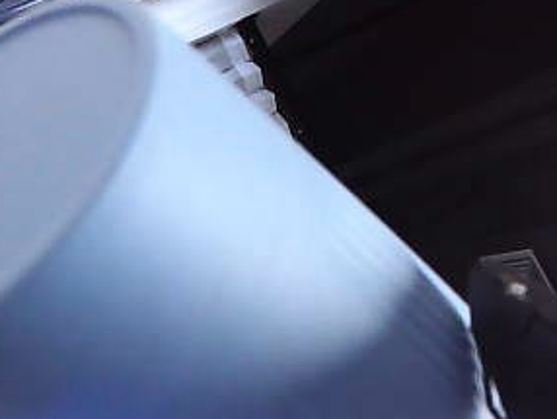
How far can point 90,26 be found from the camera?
0.104 meters

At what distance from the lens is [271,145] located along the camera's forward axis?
10.8 cm

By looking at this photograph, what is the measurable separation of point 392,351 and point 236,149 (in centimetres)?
3.0

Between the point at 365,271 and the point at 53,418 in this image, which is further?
the point at 365,271

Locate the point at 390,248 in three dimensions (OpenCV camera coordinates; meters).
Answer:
(0.014, 0.005, 0.118)

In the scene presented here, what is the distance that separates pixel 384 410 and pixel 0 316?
45 mm

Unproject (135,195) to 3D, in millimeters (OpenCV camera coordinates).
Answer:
(-14, -1, 89)

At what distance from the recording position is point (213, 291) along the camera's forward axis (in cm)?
9.4

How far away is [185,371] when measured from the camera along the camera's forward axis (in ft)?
0.308

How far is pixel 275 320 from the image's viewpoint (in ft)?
0.324

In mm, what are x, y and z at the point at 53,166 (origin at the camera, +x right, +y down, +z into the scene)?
(-24, -4, 92)

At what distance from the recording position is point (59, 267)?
0.087 meters

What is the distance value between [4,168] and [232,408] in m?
0.036

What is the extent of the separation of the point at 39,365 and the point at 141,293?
12mm

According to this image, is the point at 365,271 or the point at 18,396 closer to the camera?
the point at 18,396

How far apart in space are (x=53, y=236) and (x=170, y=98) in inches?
0.82

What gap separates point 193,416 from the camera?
0.315 feet

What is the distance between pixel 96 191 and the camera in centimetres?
8.8

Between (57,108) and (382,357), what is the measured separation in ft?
0.155

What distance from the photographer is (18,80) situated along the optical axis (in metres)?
0.105
